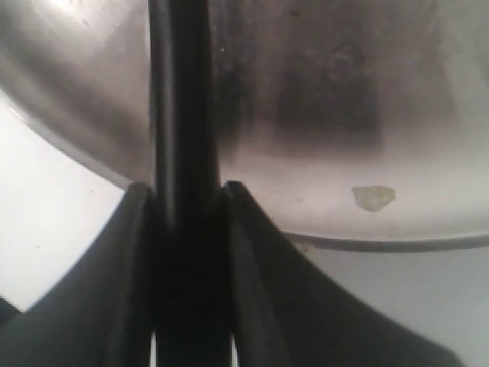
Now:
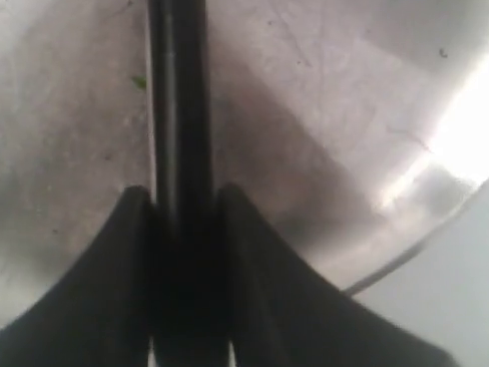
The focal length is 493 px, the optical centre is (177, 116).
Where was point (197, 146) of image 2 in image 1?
moved
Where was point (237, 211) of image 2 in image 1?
on the gripper
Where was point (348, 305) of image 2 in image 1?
on the gripper
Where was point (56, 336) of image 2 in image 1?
on the gripper
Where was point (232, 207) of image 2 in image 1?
on the gripper
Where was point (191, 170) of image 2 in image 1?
moved
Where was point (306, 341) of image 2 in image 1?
on the gripper
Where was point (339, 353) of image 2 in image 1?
on the gripper
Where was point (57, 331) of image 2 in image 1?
on the gripper
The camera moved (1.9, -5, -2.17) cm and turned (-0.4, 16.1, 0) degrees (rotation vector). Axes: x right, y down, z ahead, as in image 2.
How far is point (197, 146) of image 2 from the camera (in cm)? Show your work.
In image 1: it moved, so can't triangulate
Estimated depth ≈ 10.9 cm
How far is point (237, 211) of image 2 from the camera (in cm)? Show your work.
In image 1: it moves with the camera, so can't triangulate
Estimated depth ≈ 11.3 cm
